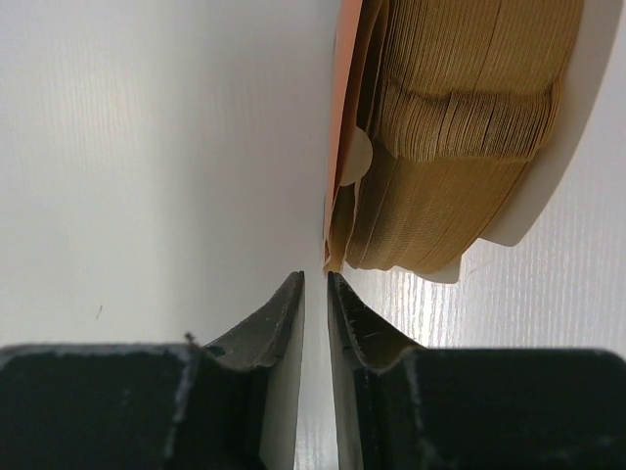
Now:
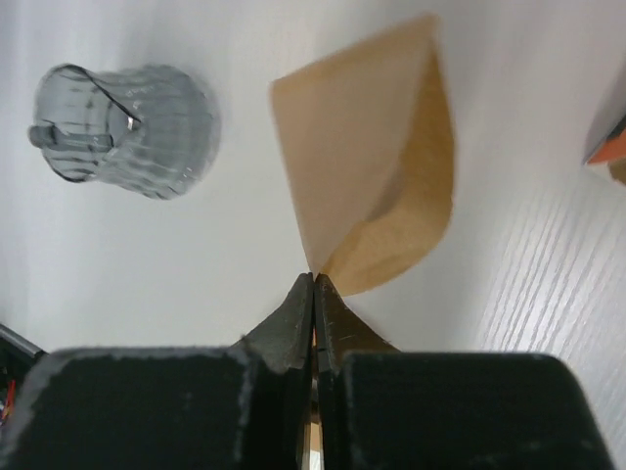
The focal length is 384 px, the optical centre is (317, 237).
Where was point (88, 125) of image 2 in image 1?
out of view
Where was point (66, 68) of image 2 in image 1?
out of view
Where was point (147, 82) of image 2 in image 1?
out of view
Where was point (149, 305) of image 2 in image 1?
out of view
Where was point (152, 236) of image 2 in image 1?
out of view
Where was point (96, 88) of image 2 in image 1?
out of view
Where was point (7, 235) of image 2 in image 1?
out of view
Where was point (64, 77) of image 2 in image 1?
out of view
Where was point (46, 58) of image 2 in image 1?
out of view
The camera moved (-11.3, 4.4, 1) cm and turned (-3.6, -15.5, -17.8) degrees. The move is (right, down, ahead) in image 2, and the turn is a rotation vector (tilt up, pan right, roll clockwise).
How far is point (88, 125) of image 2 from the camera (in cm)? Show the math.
Same point in image 1: out of view, so can't triangulate
Depth ≈ 30.2 cm
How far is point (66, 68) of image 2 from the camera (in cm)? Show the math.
Same point in image 1: out of view, so can't triangulate
Depth ≈ 24.7 cm
